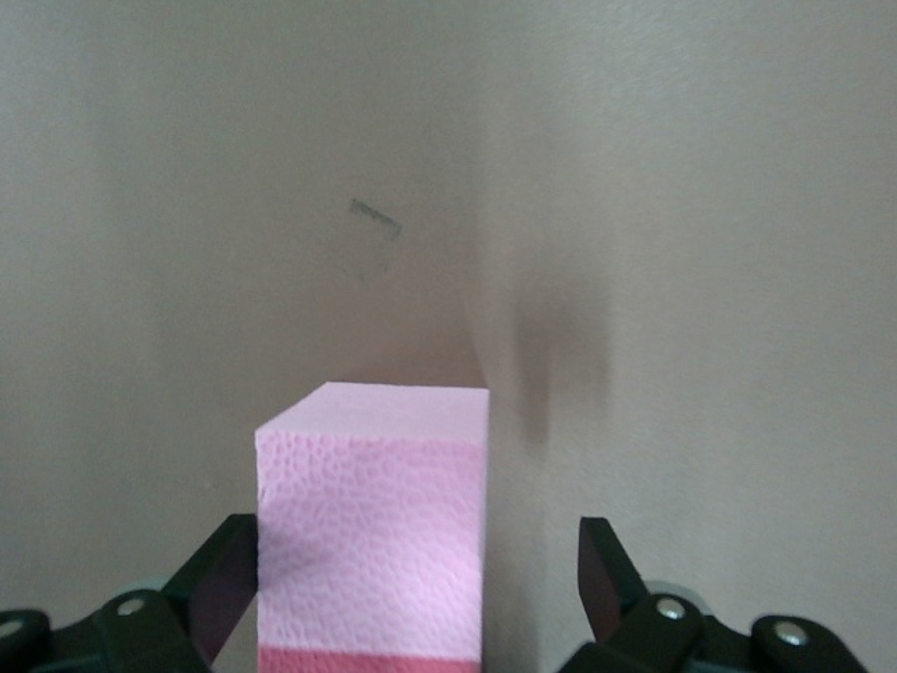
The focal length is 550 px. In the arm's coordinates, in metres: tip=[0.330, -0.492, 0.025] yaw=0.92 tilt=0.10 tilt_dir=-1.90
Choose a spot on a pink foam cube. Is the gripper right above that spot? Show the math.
Pink foam cube: at (374, 533)
Where the gripper would land: (418, 548)
Gap right in the image ~ -0.006 m
Gap up in the image ~ 0.019 m
Image right, in the arm's axes = (cos(yaw), sin(yaw)) = (cos(0.92), sin(0.92)) = (0.606, 0.796)
Image up, in the arm's axes = (-sin(yaw), cos(yaw)) = (-0.796, 0.606)
Move = gap right * image right + gap up * image up = -0.006 * (0.606, 0.796) + 0.019 * (-0.796, 0.606) = (-0.019, 0.007) m
Goal = tip + move = (0.330, -0.492) + (-0.019, 0.007) = (0.311, -0.485) m
Distance to move = sqrt((-0.019)**2 + 0.007**2) = 0.02025 m
Lined up (within 0.02 m)? 0.02025 >= 0.02, so no
